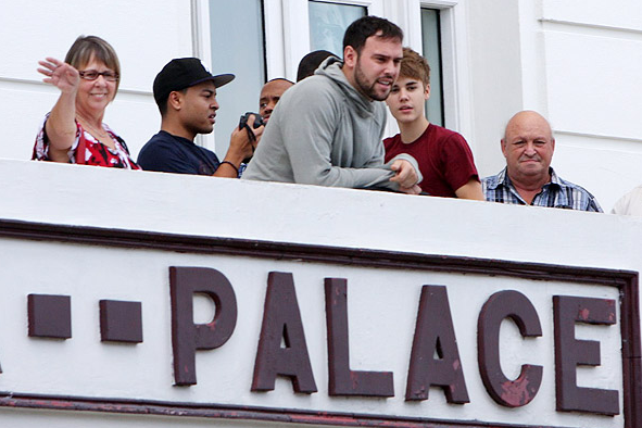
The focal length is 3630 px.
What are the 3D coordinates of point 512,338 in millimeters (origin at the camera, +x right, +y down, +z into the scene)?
(727, 473, 13803)

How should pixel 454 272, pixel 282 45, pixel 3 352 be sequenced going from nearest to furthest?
pixel 3 352 < pixel 454 272 < pixel 282 45

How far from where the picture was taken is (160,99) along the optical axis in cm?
1436

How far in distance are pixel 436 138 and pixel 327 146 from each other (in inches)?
62.4

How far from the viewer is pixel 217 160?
14681 millimetres

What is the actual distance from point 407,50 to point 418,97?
423 millimetres

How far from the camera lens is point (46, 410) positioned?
1160 cm

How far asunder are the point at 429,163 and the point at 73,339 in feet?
9.91

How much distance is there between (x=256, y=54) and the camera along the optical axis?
57.4ft

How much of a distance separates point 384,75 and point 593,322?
1.54 m

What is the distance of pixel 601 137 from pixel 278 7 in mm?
1797

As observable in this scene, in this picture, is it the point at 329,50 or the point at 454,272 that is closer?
the point at 454,272

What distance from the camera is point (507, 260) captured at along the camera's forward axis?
13.9 m

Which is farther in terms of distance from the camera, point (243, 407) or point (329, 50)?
point (329, 50)

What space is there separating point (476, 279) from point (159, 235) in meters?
1.85

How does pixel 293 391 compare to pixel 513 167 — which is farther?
pixel 513 167

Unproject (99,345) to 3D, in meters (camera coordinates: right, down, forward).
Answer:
(-0.73, 0.44, 11.97)

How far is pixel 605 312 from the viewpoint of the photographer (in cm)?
1425

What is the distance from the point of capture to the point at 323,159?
13.0 m

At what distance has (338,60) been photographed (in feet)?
45.7

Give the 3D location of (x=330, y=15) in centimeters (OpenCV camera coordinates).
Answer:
(5, -98, 1795)

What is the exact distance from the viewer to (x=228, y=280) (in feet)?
41.2

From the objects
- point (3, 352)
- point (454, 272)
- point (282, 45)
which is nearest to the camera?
point (3, 352)
